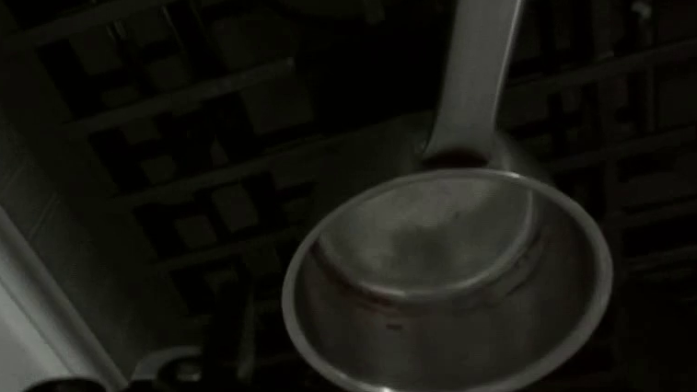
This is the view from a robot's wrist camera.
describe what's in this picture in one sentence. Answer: a dark, dim view of a shiny metal saucepan with a long handle, with a dark grid-like structure behind it.
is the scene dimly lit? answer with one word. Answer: yes
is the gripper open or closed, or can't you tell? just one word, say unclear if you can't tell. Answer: unclear
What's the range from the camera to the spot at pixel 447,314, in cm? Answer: About 39.9 cm.
